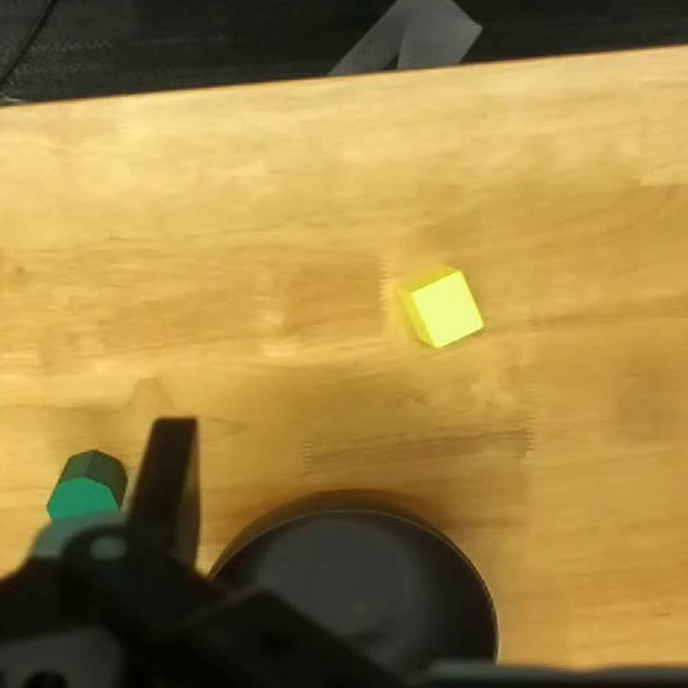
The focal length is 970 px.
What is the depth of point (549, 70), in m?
0.51
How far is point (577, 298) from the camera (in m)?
0.54
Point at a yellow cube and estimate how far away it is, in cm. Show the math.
Location: (443, 310)
Endpoints: (410, 325), (472, 294)
Size in the image = √((472 − 410)² + (325 − 294)²) = 69 px
Actual size ≈ 3.7 cm
Depth = focal length × actual size ÷ size in the image = 970 × 3.7 ÷ 69 = 52.0 cm
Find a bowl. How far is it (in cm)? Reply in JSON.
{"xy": [377, 579], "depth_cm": 58.8}
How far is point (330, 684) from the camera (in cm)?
8.6
